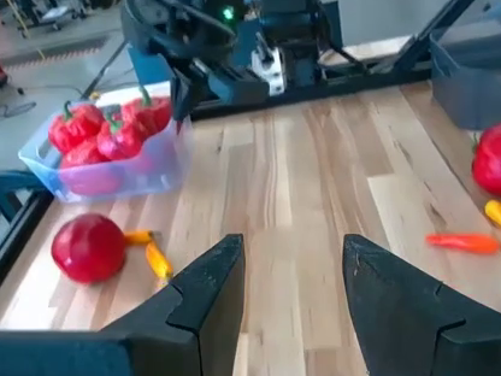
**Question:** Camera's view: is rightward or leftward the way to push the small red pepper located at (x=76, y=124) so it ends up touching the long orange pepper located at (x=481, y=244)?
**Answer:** rightward

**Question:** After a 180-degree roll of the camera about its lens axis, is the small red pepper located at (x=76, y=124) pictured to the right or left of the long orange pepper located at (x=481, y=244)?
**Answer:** right

